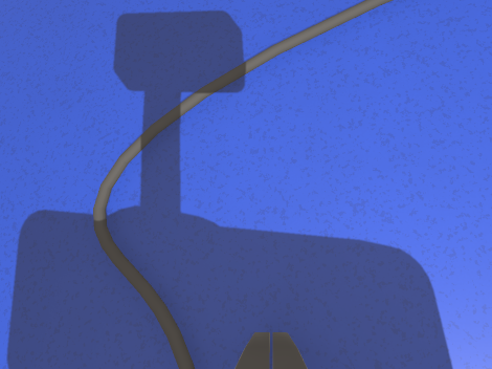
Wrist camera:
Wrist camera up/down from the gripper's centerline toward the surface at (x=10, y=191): up
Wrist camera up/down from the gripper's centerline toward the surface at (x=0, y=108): up
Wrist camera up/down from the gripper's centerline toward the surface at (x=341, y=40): up
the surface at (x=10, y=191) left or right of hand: left
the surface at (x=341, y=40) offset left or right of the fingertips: right 3.1 centimeters
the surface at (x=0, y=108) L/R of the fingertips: left
